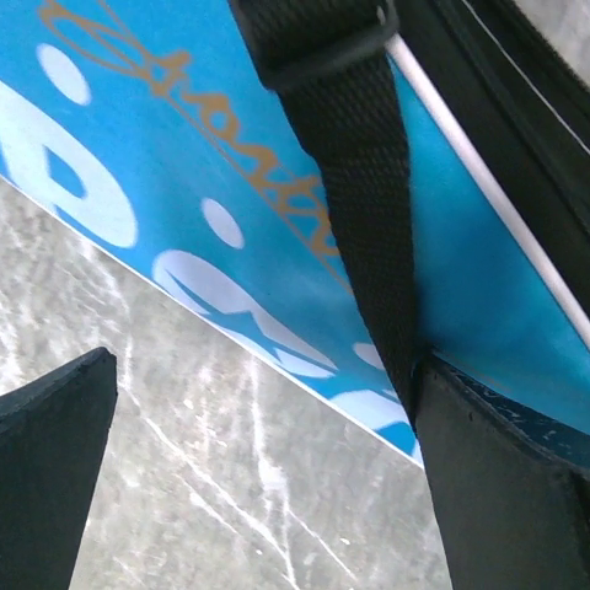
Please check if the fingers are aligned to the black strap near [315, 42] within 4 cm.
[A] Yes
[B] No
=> B
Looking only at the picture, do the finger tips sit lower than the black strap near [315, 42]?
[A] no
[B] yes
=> B
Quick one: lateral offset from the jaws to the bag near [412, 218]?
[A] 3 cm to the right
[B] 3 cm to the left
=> A
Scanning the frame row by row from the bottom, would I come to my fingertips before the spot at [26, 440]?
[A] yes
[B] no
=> B
